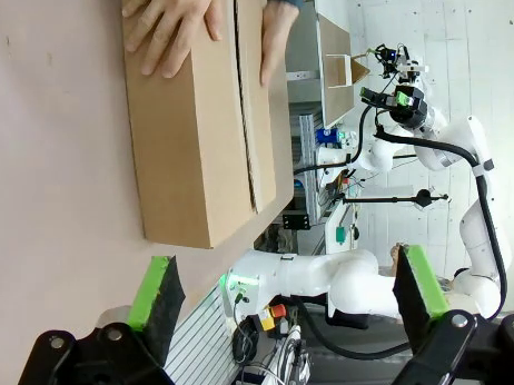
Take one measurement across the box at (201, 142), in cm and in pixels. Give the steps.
Physical size: about 25.5 cm
Edge pixels: (194, 40), (209, 247)
Size in the image = sqrt((209 - 194)^2 + (247 - 40)^2) = 208 px
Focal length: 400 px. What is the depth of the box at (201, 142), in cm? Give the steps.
Depth = focal length * physical size / size in the image = 400 * 25.5 / 208 = 49.0 cm
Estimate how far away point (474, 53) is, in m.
2.945
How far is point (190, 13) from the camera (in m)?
0.431
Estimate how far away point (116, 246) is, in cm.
46.4
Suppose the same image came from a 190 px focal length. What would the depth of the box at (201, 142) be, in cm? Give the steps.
Depth = focal length * physical size / size in the image = 190 * 25.5 / 208 = 23.3 cm
